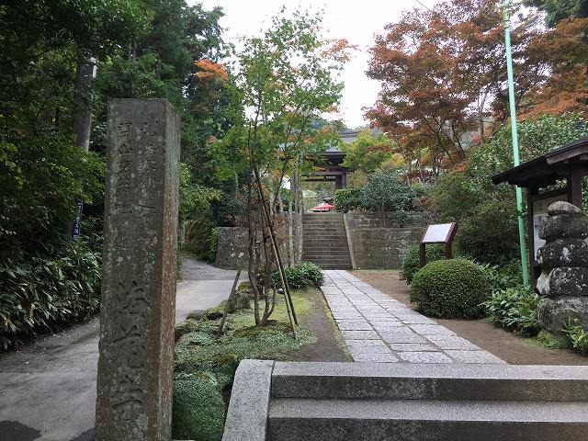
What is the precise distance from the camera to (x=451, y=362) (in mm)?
3773

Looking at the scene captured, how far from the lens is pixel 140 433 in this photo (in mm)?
2543

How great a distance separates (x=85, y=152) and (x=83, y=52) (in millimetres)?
1446

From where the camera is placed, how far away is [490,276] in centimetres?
712

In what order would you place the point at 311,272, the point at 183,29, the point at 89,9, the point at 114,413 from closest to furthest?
the point at 114,413
the point at 89,9
the point at 311,272
the point at 183,29

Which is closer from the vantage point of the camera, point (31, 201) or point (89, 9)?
point (89, 9)

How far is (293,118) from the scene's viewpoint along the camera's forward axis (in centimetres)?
527

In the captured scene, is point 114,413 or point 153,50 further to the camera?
point 153,50

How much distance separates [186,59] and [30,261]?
9.46 m

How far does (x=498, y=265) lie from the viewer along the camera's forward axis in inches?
324

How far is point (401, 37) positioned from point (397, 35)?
15cm

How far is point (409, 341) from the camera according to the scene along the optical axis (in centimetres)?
464

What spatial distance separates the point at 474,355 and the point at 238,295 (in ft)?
12.7

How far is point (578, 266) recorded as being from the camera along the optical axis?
4535 millimetres

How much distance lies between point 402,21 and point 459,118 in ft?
11.4

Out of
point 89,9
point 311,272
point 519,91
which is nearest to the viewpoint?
point 89,9

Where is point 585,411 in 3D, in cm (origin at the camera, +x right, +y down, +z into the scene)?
(218, 142, 301)

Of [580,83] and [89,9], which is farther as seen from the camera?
[580,83]

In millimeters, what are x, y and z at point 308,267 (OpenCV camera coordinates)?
(351, 1166, 9922)

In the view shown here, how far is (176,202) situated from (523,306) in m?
4.77

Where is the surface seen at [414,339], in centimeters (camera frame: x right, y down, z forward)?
(142, 140, 472)

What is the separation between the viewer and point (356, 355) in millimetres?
4055

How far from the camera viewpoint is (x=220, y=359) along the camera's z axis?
362 centimetres
